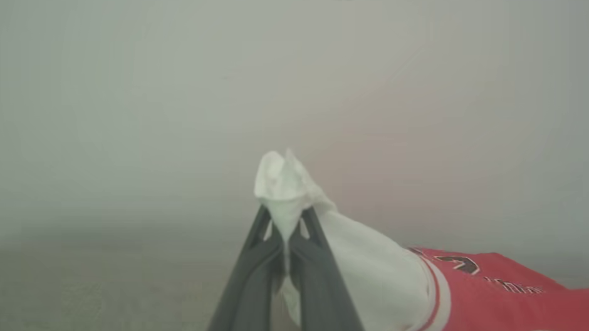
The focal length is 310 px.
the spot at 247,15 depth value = 34.3 cm.
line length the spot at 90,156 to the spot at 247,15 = 28.9 cm.
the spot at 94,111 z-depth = 39.4 cm.
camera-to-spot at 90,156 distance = 42.5 cm.
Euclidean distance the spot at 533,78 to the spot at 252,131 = 36.5 cm.
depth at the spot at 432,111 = 39.5 cm.
